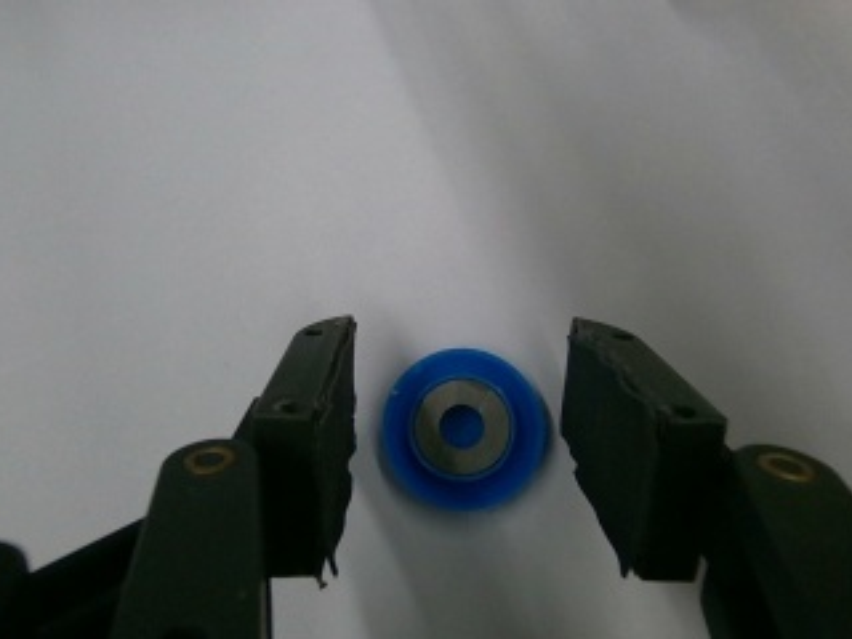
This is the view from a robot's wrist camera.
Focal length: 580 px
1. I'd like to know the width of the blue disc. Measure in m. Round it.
0.03 metres.
